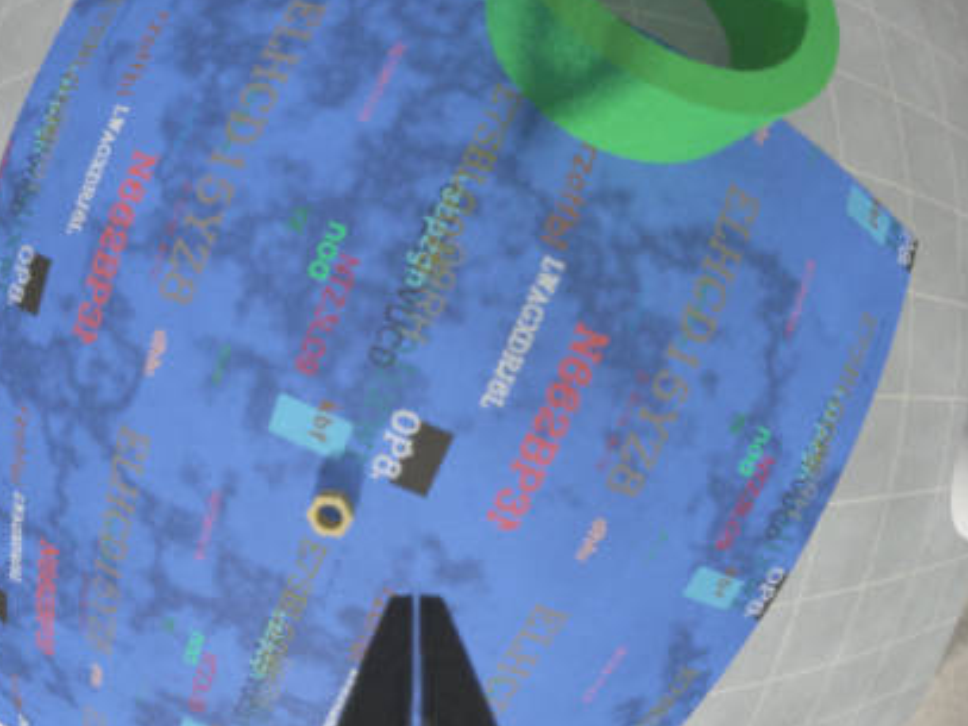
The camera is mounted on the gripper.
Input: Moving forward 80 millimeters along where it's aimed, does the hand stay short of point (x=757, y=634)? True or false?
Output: false
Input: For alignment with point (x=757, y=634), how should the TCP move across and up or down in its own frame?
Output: You'd go 141 millimeters to the right and 65 millimeters down.
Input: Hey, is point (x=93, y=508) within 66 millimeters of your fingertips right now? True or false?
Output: false
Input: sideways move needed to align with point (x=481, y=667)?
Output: Something like 24 millimeters to the right.
